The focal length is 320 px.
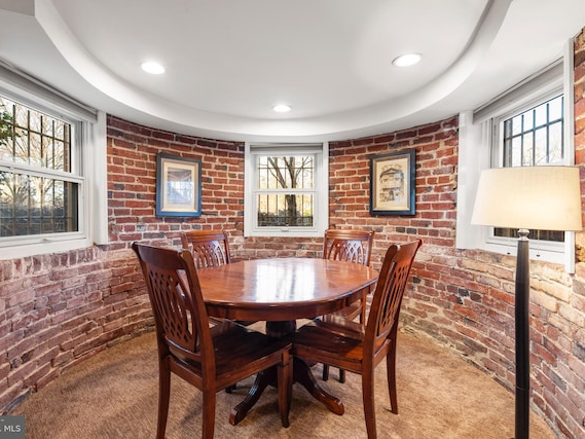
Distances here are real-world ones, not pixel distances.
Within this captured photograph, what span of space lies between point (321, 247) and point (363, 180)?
2.90 ft

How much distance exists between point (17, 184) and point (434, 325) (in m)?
3.42

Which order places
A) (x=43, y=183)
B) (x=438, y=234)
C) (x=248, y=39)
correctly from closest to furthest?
(x=248, y=39)
(x=43, y=183)
(x=438, y=234)

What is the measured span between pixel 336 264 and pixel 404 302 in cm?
121

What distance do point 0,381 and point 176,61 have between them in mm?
2200

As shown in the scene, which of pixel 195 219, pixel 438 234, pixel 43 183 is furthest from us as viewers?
pixel 195 219

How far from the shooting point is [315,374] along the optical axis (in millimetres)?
2268

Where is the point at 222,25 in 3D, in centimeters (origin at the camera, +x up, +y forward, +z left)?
(106, 172, 38)

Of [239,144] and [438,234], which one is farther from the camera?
[239,144]

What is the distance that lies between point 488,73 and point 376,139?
1.44 meters

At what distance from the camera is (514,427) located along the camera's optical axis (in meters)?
1.73

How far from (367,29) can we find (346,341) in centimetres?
172

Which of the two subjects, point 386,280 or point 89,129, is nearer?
point 386,280

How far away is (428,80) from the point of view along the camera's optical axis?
2441 mm

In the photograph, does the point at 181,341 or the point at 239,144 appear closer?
the point at 181,341

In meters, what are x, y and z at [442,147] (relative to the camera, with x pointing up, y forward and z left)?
(0.64, 2.88, -1.34)

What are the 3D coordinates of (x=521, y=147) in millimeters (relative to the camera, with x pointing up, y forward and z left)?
(520, 2342, -1651)

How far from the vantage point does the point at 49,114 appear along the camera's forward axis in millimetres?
2289

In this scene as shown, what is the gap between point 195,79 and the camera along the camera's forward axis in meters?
2.40

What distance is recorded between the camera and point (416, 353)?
2687mm

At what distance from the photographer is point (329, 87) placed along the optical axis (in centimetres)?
258

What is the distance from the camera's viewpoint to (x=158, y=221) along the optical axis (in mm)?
3142

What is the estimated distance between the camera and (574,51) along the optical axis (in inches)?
64.7
